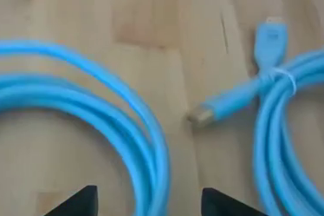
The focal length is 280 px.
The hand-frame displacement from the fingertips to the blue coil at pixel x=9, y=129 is 7.0 cm left, 1.6 cm up and 4.4 cm forward.
